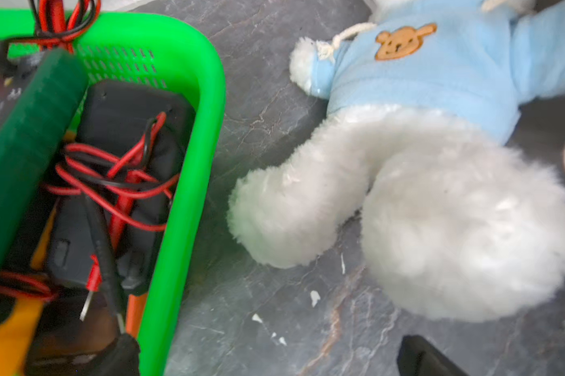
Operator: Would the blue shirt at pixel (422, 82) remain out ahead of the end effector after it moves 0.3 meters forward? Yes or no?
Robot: No
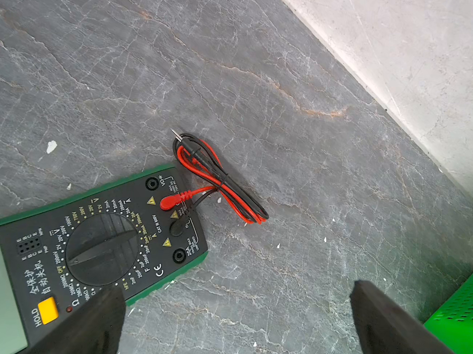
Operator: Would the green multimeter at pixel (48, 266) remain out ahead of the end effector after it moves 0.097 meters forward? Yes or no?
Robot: No
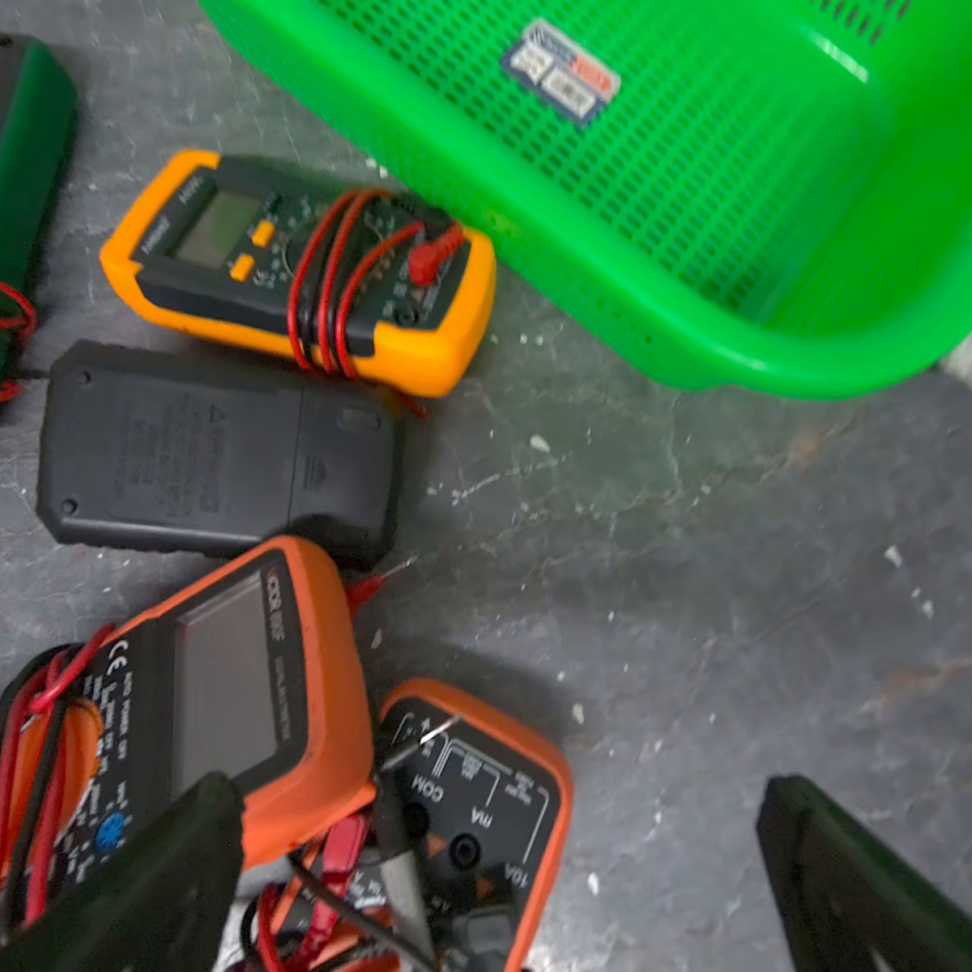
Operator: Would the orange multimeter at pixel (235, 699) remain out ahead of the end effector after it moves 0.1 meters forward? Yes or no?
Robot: No
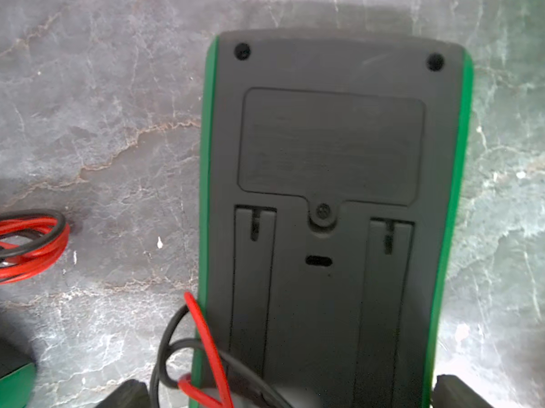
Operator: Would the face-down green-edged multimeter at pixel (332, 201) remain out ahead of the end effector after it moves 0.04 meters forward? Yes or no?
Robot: No
